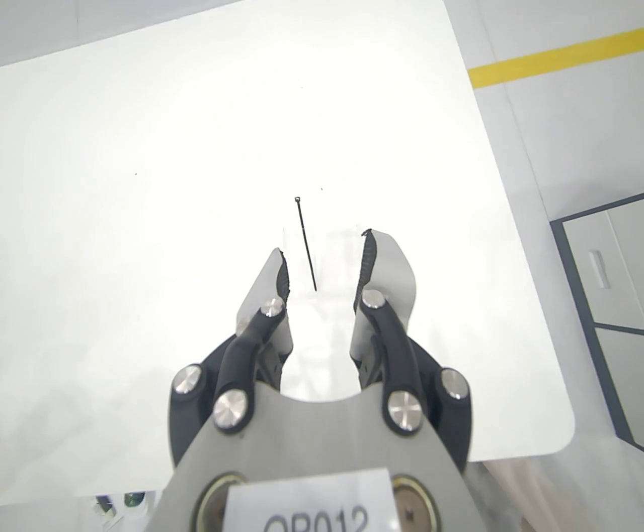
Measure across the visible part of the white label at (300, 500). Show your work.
Actual size ≈ 3.4 cm
Endpoints: (227, 500), (393, 500)
Apparent size = 393 − 227 = 166 px
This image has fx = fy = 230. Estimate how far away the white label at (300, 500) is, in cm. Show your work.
Distance = focal length × actual size / apparent size = 230 × 3.4 / 166 = 4.7 cm
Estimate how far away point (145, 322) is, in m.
0.261
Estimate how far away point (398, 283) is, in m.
0.097
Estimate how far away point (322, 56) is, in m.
0.291
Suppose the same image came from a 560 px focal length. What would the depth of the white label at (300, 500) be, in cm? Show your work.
Distance = focal length × actual size / apparent size = 560 × 3.4 / 166 = 11.5 cm
